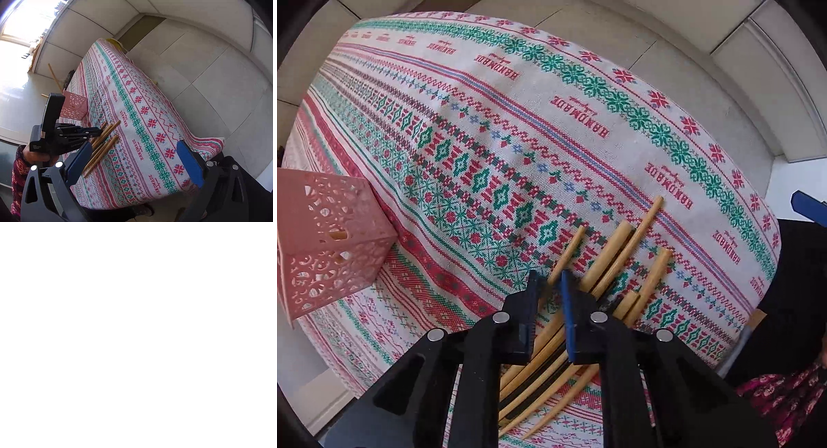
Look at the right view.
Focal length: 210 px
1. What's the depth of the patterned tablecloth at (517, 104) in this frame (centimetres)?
approximately 11.5 cm
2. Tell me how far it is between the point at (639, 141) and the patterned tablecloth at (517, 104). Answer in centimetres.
approximately 7.8 cm
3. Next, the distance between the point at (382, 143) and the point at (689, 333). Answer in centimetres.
approximately 28.8 cm
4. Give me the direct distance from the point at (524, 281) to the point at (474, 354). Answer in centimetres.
approximately 6.9 cm
